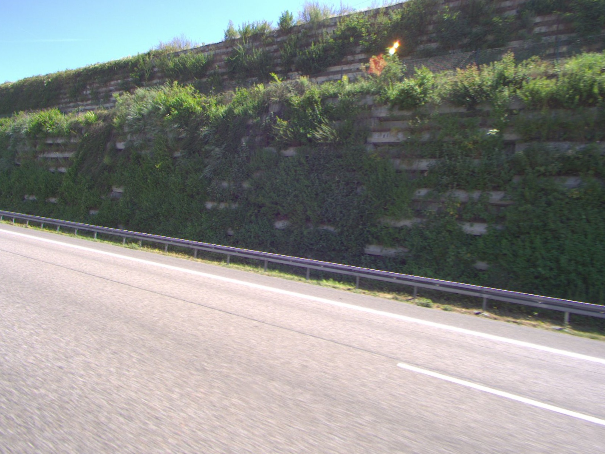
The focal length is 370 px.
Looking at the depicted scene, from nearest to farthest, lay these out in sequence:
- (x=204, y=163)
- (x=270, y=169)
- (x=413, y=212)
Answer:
(x=413, y=212) → (x=270, y=169) → (x=204, y=163)

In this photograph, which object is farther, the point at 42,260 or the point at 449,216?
the point at 449,216

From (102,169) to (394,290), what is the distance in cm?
2248

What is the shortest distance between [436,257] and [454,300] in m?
1.90

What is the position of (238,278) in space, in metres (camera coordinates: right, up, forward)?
(-2.11, -1.63, 12.08)

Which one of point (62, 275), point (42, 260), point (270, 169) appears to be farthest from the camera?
point (270, 169)

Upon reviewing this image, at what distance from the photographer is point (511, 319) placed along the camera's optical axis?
11.4 meters

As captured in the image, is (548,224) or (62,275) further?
(548,224)

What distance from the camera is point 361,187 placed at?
56.5ft

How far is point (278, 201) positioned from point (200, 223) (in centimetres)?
528

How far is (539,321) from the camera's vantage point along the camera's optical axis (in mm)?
11595

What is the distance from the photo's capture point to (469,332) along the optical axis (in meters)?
8.62

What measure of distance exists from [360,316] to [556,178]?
10.2 metres

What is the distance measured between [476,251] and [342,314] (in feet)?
27.1

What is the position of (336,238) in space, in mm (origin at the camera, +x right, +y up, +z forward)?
(1490, -488, 16750)

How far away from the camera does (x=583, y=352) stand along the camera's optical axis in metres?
7.84

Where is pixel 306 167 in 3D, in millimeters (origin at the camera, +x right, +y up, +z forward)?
(159, 2821, 18405)

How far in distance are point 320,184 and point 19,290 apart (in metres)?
13.3

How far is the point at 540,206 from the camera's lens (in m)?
13.6

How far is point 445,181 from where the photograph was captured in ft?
49.6

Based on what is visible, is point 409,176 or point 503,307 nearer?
point 503,307

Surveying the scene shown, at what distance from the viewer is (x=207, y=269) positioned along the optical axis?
44.7 feet

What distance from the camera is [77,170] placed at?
2772 centimetres
